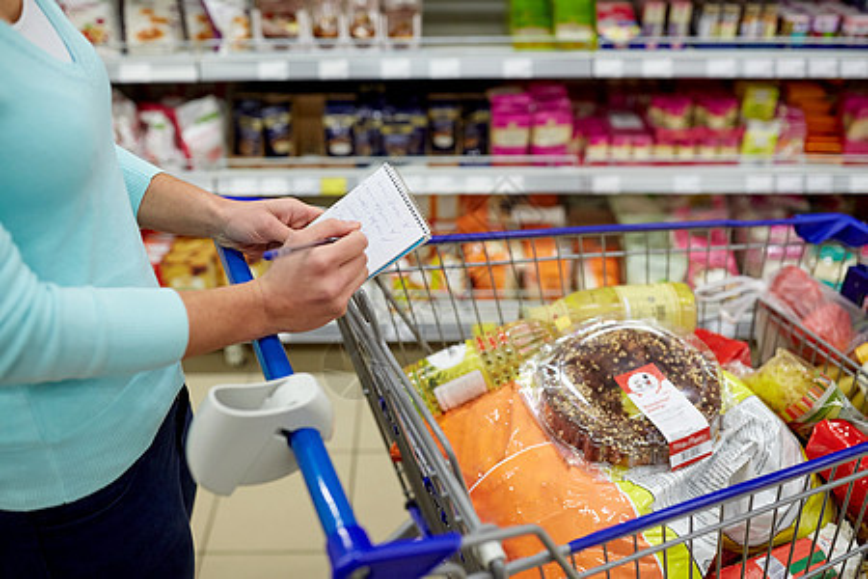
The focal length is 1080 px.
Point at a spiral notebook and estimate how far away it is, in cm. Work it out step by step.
Pixel: (382, 217)
Edges: (363, 180), (404, 255)
Apparent span = √((404 − 363)² + (255 − 180)²) = 85 px
Actual span ≈ 9.4 cm
Distance from the camera = focal length × actual span / apparent span = 1080 × 9.4 / 85 = 119.4 cm
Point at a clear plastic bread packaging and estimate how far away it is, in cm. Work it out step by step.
Pixel: (627, 394)
Edges: (519, 377), (722, 410)
Apparent span = √((722 − 519)² + (410 − 377)²) = 206 px
Actual span ≈ 24.0 cm
Distance from the camera = focal length × actual span / apparent span = 1080 × 24.0 / 206 = 125.8 cm
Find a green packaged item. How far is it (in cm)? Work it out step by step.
Pixel: (477, 363)
Edges: (419, 392), (552, 327)
Apparent span = √((552 − 419)² + (392 − 327)²) = 148 px
Actual span ≈ 18.8 cm
Distance from the camera = focal length × actual span / apparent span = 1080 × 18.8 / 148 = 137.2 cm
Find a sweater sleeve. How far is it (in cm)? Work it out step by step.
Pixel: (135, 174)
Edges: (126, 149), (137, 213)
Apparent span = √((137 − 126)² + (213 − 149)²) = 65 px
Actual span ≈ 7.7 cm
Distance from the camera = focal length × actual span / apparent span = 1080 × 7.7 / 65 = 127.9 cm
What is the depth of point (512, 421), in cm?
129.1
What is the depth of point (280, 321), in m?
1.080
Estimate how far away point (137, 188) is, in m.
1.284
